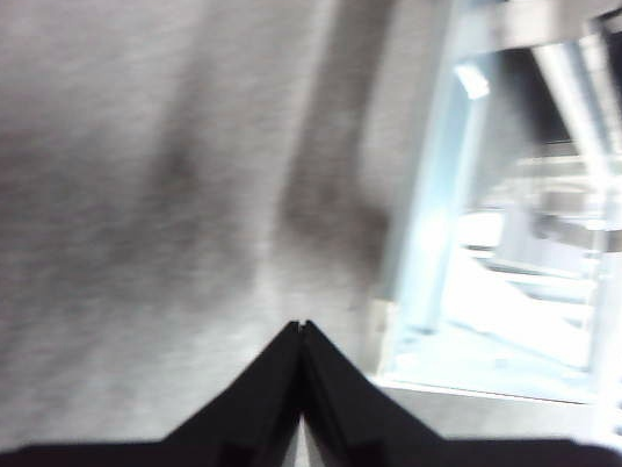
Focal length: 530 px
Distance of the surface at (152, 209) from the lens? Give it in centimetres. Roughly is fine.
about 12cm
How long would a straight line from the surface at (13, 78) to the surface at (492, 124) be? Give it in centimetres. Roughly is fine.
about 24cm
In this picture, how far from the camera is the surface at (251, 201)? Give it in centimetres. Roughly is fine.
about 15cm
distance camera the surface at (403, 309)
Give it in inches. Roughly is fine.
about 7in
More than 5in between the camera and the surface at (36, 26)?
no
